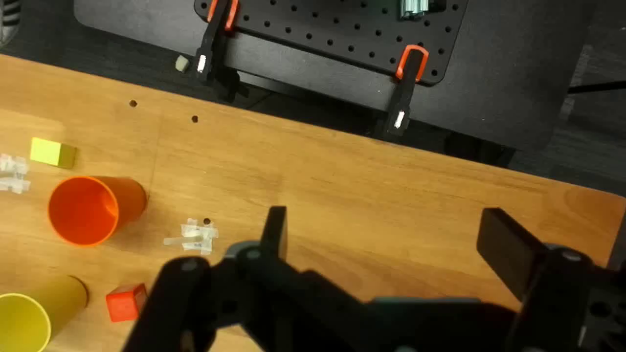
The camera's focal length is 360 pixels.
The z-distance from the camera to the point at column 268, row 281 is 10.1 cm.
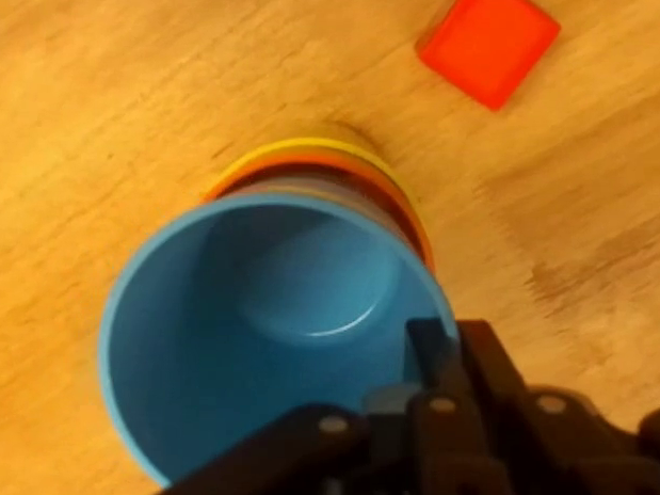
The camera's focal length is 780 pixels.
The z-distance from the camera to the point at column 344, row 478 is 11.6 cm.
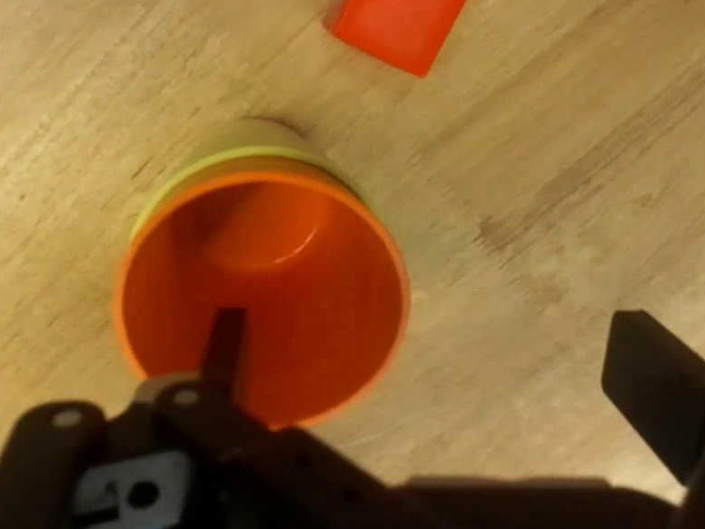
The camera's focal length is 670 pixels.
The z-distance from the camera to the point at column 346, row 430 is 32.6 cm.
